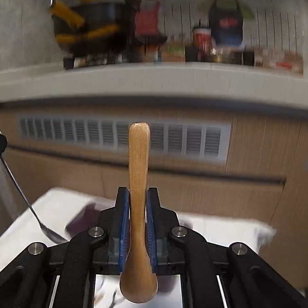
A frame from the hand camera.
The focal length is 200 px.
* **the white cloth at pixel <48, 213> camera distance:** 441 mm.
* **sensor-to-pot at pixel <90, 23> distance:** 478 mm.
* **real distance point <142, 103> to point <45, 102>:** 266 mm.
